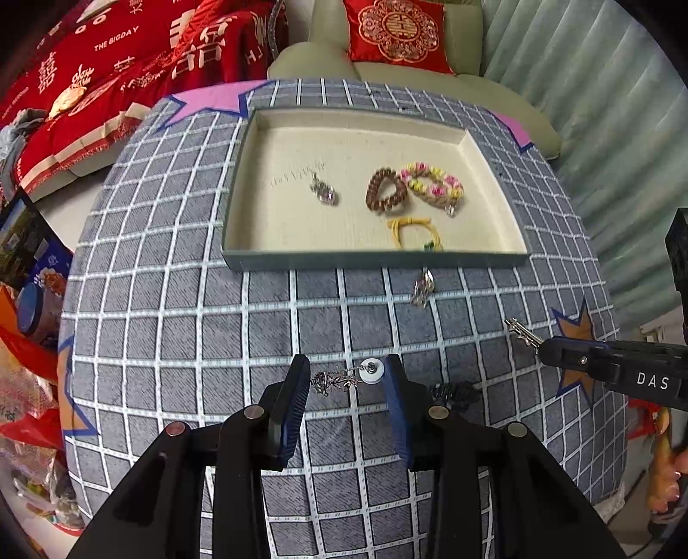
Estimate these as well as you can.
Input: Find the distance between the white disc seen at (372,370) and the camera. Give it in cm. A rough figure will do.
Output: 13
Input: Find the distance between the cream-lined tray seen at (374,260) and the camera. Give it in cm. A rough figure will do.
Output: 22
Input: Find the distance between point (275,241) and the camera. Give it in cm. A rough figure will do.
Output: 22
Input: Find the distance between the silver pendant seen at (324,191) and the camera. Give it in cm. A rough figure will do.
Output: 24
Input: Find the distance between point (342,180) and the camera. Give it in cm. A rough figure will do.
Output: 26
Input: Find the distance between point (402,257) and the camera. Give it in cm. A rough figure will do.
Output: 21
